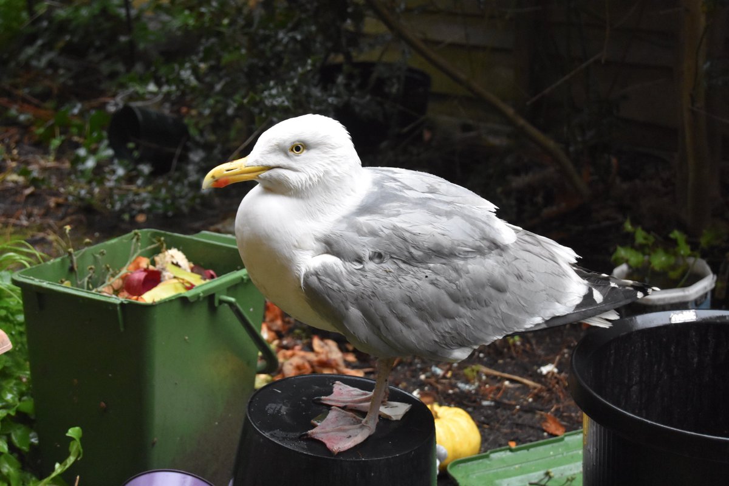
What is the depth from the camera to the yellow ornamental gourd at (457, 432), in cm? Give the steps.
Opposite edges: (431, 403), (443, 469)
Real span across the line of sight ~ 22.6 cm
Apparent span = sqrt((443 - 431)**2 + (469 - 403)**2) = 67 px
Focal length ~ 790 px
Depth = focal length * real span / apparent span = 790 * 22.6 / 67 = 266.5 cm
